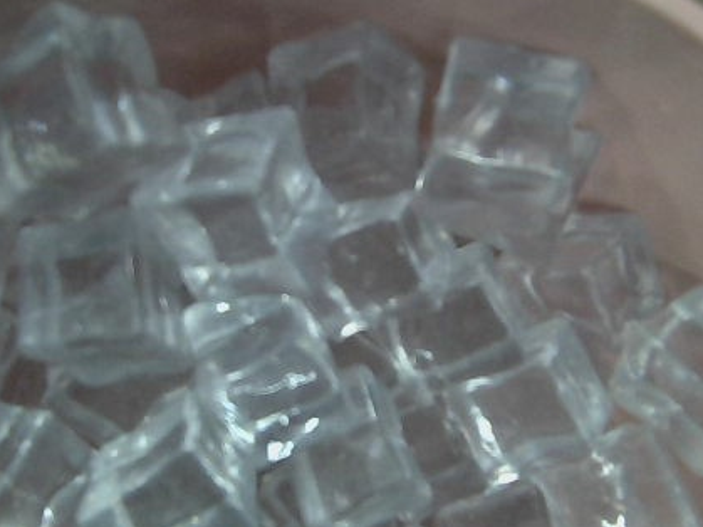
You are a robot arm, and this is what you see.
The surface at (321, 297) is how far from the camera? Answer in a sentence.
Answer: From the viewpoint of this photo, the surface at (321, 297) is 13.3 centimetres away.
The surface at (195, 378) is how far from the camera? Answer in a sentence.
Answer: From the viewpoint of this photo, the surface at (195, 378) is 12.9 centimetres away.
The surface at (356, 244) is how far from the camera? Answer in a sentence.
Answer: From the viewpoint of this photo, the surface at (356, 244) is 13.1 centimetres away.
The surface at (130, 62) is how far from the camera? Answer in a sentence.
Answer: From the viewpoint of this photo, the surface at (130, 62) is 10.7 centimetres away.
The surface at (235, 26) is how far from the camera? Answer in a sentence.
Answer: From the viewpoint of this photo, the surface at (235, 26) is 11.5 centimetres away.
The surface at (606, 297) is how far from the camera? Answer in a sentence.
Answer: From the viewpoint of this photo, the surface at (606, 297) is 14.9 centimetres away.
